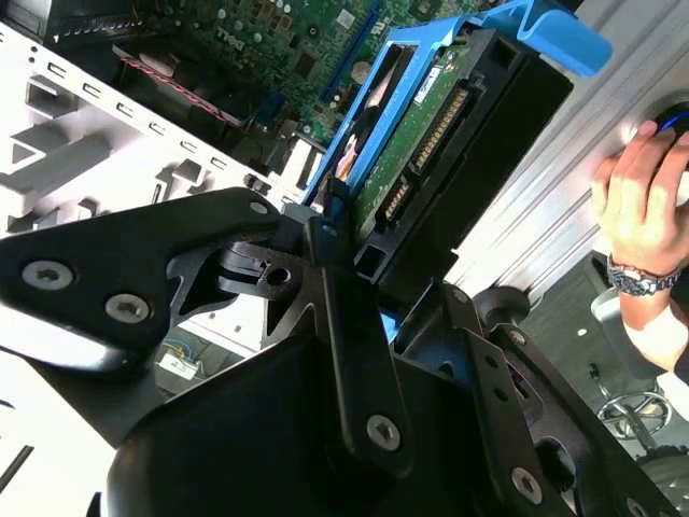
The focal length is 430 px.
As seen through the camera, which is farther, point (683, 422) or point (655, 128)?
point (683, 422)

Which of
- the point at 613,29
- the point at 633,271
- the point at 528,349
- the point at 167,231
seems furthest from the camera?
the point at 633,271

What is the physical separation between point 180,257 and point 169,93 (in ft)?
0.763

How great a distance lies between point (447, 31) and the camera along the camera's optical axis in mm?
131

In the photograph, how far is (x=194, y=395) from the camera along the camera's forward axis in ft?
0.213

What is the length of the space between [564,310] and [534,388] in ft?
5.316

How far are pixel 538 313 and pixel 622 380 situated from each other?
0.494 m

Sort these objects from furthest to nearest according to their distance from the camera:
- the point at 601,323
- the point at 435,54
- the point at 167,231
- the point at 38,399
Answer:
the point at 601,323, the point at 435,54, the point at 167,231, the point at 38,399

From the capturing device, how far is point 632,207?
40.7 centimetres

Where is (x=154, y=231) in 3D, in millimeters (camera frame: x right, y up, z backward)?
(-39, 5, -87)

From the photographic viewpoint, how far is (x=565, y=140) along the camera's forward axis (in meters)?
0.435

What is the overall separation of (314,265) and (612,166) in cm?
43.9

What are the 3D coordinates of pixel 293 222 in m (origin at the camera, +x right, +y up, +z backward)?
(-0.014, 0.010, -0.121)

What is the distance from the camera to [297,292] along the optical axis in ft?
0.382

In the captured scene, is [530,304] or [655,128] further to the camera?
[530,304]

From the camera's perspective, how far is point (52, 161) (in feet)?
1.300

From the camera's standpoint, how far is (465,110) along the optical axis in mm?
113

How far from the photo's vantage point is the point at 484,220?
0.488 m

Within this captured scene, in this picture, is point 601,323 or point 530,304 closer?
point 530,304

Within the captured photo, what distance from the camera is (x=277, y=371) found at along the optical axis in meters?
0.076

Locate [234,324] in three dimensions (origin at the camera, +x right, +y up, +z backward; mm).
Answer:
(-153, -96, -597)

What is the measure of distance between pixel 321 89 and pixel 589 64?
336 millimetres

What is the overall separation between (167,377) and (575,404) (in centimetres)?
199.7
